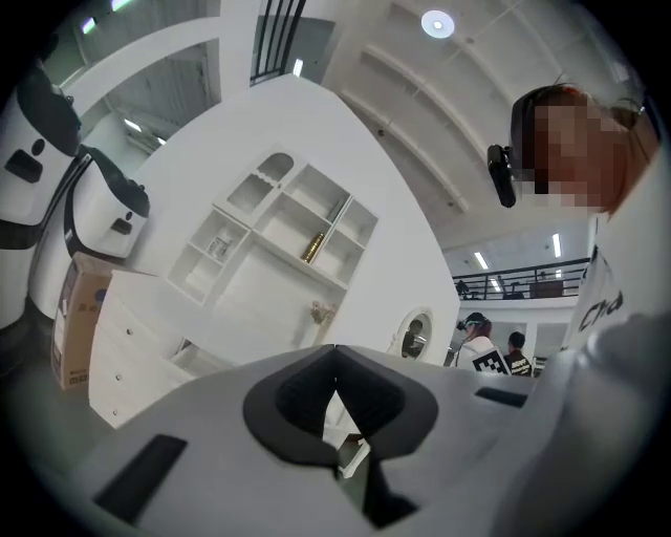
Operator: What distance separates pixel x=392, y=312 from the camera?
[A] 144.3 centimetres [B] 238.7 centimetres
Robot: [A]
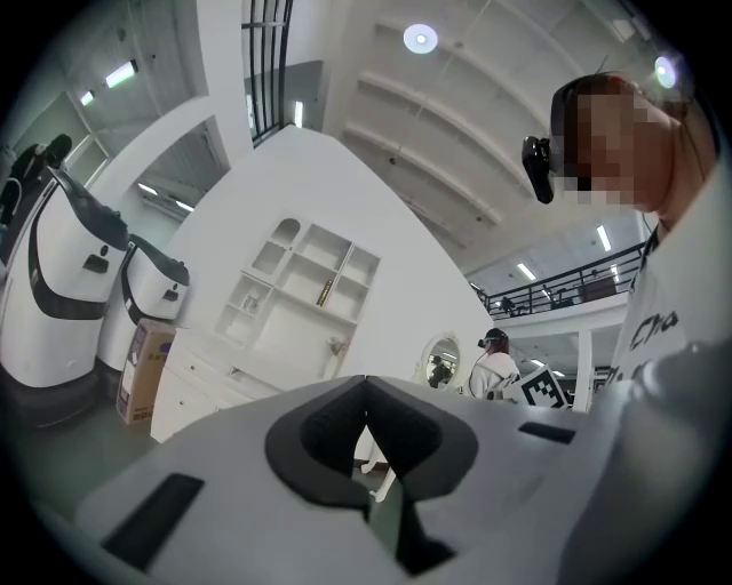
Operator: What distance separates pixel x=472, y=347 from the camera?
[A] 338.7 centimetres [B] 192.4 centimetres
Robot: [B]
